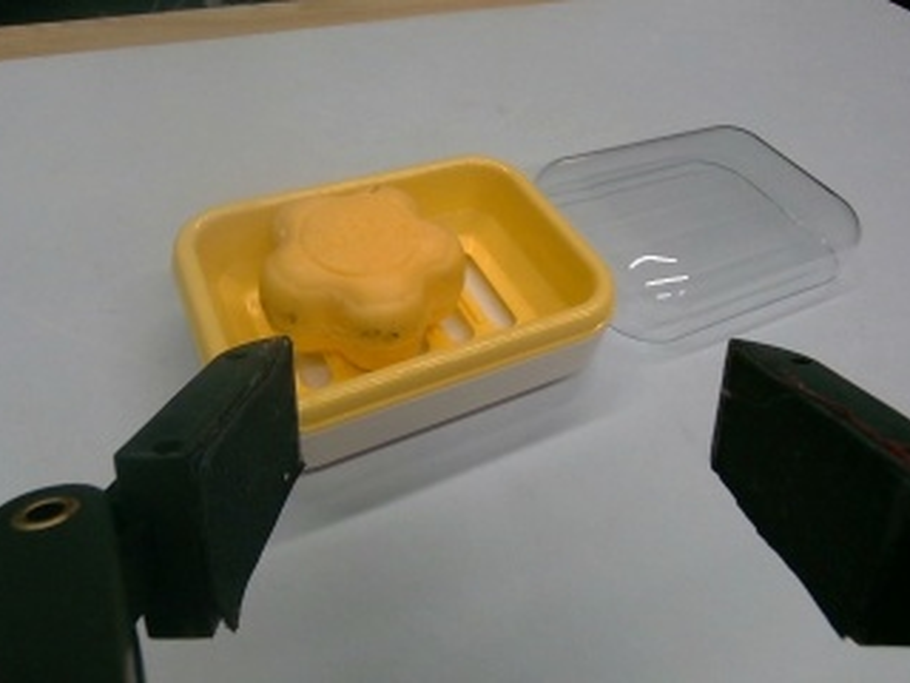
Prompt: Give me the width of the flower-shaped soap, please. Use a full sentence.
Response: The flower-shaped soap has a width of 5.8 centimeters.

